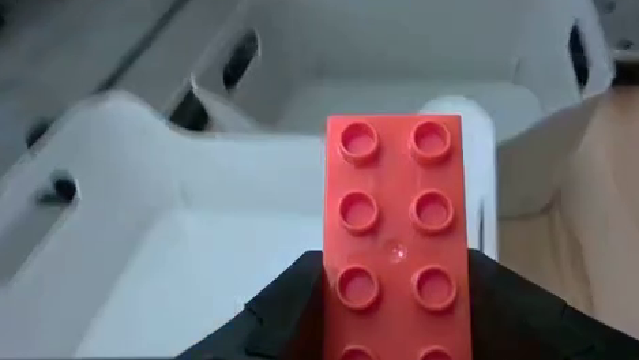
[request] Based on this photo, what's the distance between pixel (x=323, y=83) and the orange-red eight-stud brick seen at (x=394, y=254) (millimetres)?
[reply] It comes to 262 millimetres.
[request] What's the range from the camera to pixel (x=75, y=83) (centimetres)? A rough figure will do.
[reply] It's roughly 222 centimetres from the lens.
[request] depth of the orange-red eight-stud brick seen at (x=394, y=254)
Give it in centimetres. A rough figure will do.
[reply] That's 9 centimetres.
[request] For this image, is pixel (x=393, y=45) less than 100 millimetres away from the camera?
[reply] no
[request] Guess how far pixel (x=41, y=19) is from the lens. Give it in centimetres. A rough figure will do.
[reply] I'd estimate 292 centimetres.
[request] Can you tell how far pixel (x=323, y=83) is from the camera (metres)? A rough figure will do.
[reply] Pixel (x=323, y=83) sits about 0.34 metres away.
